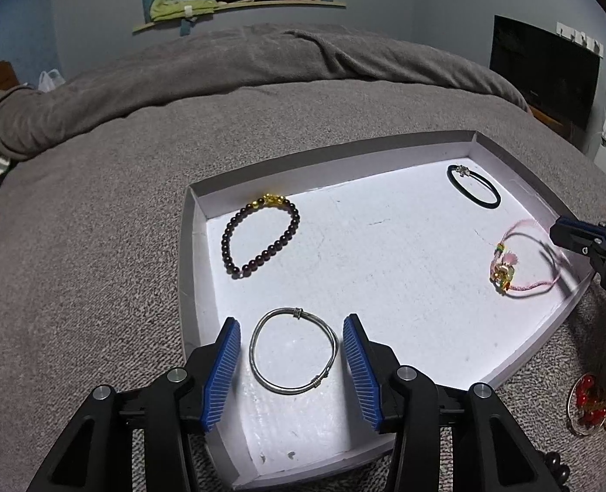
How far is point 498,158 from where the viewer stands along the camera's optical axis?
0.700 feet

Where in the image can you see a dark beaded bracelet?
(260, 234)

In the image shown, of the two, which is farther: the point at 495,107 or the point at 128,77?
the point at 495,107

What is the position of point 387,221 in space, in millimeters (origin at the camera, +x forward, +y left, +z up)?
(190, -62, 19)

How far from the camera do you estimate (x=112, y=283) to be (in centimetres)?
15.5

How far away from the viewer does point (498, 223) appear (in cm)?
18.4

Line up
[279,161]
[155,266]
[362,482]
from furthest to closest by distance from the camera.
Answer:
1. [279,161]
2. [155,266]
3. [362,482]

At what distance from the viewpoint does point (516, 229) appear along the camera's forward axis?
17.8 cm

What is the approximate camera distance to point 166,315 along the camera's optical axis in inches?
5.53

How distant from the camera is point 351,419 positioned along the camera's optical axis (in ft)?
0.339

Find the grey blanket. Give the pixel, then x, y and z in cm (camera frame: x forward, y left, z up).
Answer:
(76, 241), at (18.8, 21.6, 0.8)

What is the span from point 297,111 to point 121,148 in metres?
0.279

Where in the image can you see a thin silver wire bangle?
(294,351)

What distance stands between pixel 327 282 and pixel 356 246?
0.115 ft

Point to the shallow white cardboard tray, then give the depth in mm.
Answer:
(193, 249), 152 mm

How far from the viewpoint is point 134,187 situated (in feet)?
0.791

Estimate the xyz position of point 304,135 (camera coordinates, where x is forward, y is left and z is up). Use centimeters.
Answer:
(29.7, -0.2, 13.1)

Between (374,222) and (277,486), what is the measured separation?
0.562 feet

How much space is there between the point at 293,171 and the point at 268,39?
0.544 m

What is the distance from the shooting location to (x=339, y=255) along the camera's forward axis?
17.1 centimetres

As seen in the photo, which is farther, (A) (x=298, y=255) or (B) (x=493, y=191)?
(B) (x=493, y=191)
